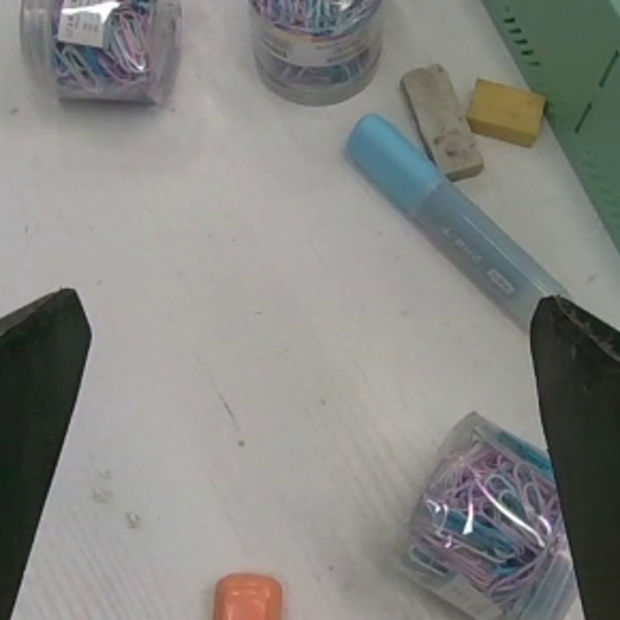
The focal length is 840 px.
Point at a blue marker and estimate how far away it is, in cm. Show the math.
Location: (381, 152)
Edge pixels: (430, 239), (469, 199)
Size in the image = √((469 - 430)² + (239 - 199)²) = 56 px
Actual size ≈ 2.3 cm
Distance from the camera = focal length × actual size / size in the image = 840 × 2.3 / 56 = 34.5 cm
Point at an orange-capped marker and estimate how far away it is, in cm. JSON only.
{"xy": [249, 601], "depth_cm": 28.5}
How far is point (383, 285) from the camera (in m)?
0.35
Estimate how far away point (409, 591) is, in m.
0.30
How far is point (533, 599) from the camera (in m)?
0.26
